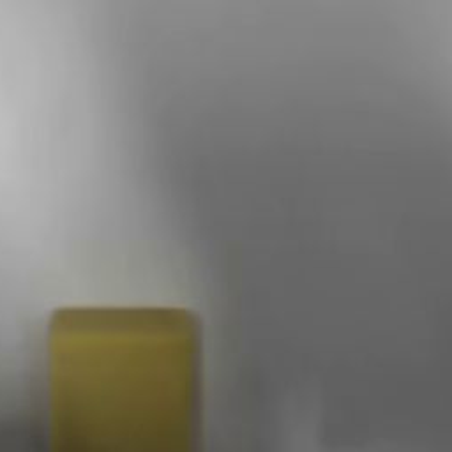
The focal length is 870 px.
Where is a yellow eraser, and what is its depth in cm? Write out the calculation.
Pixel: (124, 414)
Edges: (50, 418), (196, 418)
Span in pixels = 196 − 50 = 146 px
Actual span ≈ 2.2 cm
Distance = focal length × actual span ÷ span in pixels = 870 × 2.2 ÷ 146 = 13.1 cm
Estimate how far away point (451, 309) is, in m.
0.137
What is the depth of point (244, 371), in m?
0.140
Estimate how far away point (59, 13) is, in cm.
12.4
